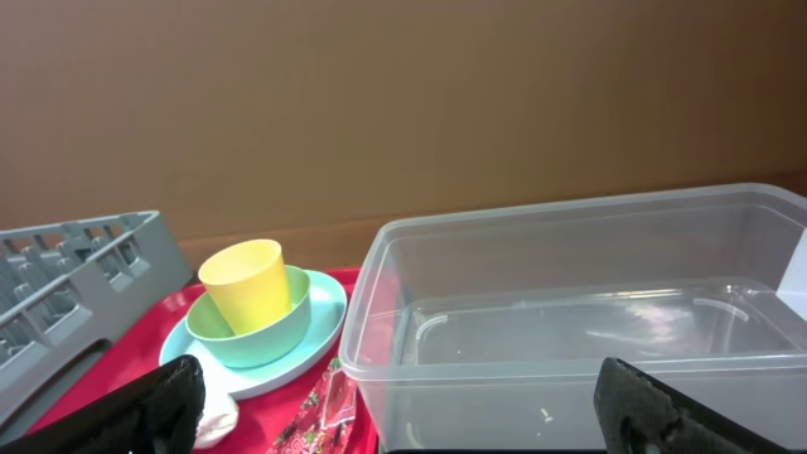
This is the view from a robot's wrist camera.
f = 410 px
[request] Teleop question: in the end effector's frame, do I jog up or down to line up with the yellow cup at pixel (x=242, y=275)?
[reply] down
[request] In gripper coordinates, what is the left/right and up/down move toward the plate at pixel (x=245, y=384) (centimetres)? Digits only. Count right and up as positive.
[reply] -13.3, -19.7
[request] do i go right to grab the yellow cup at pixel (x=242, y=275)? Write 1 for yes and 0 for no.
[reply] 0
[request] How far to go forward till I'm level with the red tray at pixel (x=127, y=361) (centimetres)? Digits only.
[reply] 23.2
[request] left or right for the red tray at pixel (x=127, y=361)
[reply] left
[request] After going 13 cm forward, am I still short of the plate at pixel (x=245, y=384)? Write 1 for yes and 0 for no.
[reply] 1
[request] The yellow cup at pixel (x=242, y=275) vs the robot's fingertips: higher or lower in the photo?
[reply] higher
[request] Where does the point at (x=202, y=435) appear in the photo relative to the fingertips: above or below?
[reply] below
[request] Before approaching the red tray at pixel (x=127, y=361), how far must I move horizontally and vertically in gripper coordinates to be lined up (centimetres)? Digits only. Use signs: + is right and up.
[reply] -26.8, -21.5
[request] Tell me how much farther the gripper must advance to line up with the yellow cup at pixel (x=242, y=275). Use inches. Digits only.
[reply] 9.9
